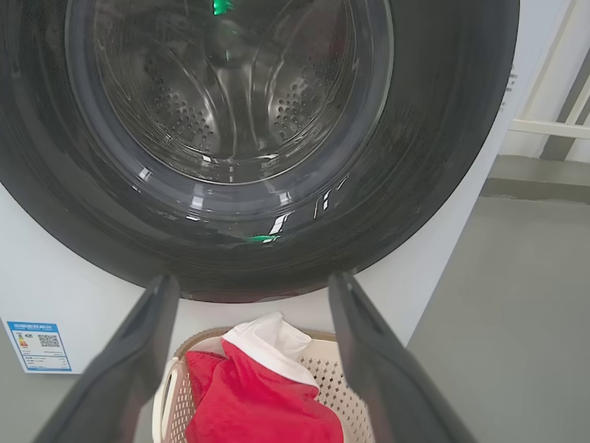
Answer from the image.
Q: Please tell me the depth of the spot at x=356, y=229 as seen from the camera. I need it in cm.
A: Roughly 44.2 cm.
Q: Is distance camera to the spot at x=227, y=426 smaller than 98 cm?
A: Yes.
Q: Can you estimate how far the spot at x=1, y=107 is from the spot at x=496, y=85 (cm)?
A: 45.9 cm
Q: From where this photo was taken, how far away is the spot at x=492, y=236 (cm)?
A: Somewhere near 117.6 cm.
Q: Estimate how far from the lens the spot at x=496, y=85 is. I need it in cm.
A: I'd estimate 36.6 cm.
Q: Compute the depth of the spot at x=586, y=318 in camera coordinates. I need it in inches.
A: I'd estimate 36.0 in.
